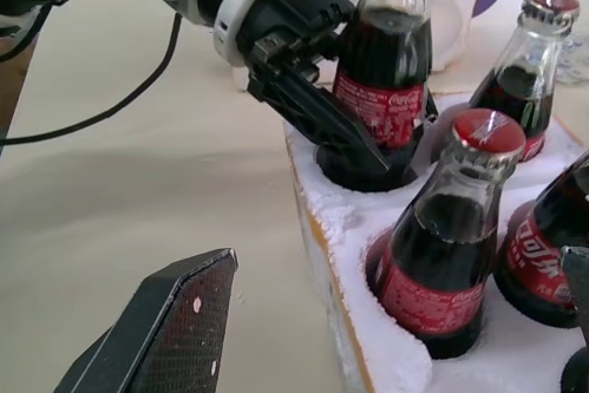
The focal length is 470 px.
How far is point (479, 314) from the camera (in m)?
0.231
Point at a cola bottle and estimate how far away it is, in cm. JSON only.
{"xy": [385, 44], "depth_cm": 22.2}
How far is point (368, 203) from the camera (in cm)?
26.6
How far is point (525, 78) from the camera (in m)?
0.257
